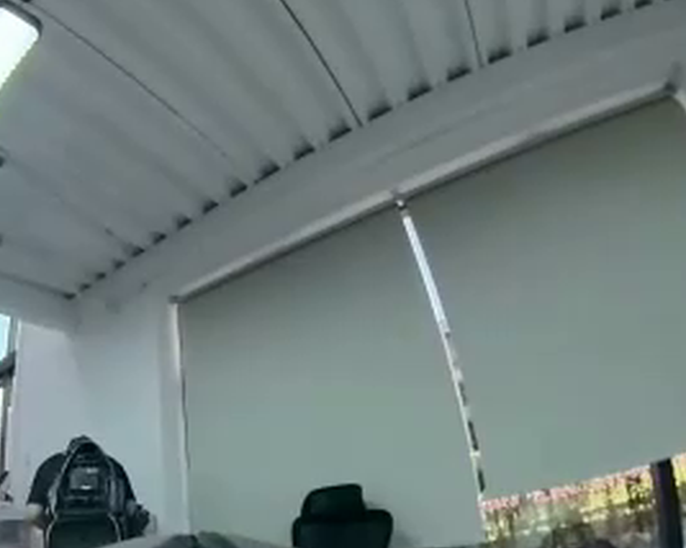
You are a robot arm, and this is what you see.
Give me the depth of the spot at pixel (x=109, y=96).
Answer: 162.4 centimeters.
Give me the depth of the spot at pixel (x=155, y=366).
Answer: 241.6 centimeters.
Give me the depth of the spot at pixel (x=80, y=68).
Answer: 144.1 centimeters.
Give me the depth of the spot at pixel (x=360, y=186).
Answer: 236.2 centimeters.
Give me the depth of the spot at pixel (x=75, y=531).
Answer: 107.2 centimeters.
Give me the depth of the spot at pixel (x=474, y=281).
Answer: 210.3 centimeters.
